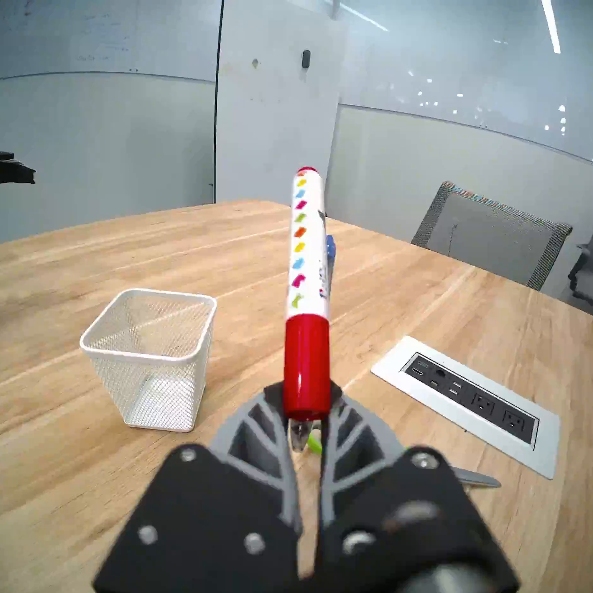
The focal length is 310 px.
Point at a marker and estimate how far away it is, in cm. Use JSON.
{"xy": [307, 385], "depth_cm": 10.0}
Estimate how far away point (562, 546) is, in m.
0.22
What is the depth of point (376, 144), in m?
2.53
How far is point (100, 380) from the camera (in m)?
0.33
